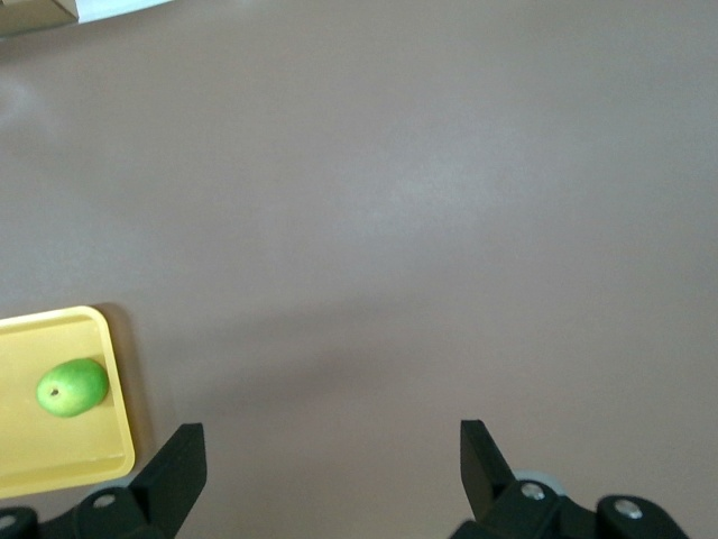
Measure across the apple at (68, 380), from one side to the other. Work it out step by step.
Physical size ≈ 7.4 cm
Edge pixels: (61, 363), (82, 412)
Size in the image = √((82 − 61)² + (412 − 363)²) = 53 px
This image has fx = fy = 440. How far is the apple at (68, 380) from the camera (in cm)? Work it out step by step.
Depth = focal length × physical size / size in the image = 440 × 7.4 / 53 = 61.4 cm
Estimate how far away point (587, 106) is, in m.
0.608
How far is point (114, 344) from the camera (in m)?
0.658
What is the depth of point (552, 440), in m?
0.642
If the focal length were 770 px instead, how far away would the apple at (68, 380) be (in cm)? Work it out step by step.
Depth = focal length × physical size / size in the image = 770 × 7.4 / 53 = 107.5 cm
